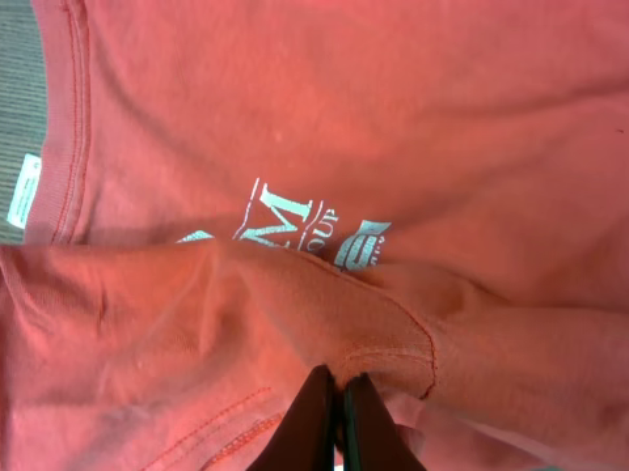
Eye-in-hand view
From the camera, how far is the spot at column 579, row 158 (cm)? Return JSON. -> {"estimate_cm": 16.9}
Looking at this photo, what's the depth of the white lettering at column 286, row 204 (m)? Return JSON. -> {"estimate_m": 0.185}
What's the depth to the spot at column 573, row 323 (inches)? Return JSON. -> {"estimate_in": 6.3}
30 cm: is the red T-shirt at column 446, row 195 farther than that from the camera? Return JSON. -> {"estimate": false}
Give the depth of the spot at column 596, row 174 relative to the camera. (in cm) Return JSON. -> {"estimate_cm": 16.8}
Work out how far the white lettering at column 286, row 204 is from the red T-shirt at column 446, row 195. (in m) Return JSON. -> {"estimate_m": 0.068}
